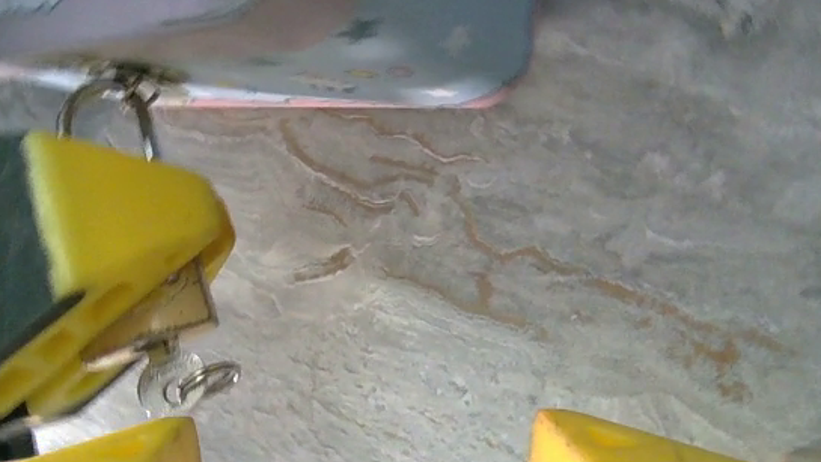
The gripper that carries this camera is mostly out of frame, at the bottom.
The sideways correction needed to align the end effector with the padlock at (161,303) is 4.5 centimetres left.
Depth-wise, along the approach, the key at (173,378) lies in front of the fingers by 3.4 centimetres.
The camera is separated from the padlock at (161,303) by 13.2 centimetres.
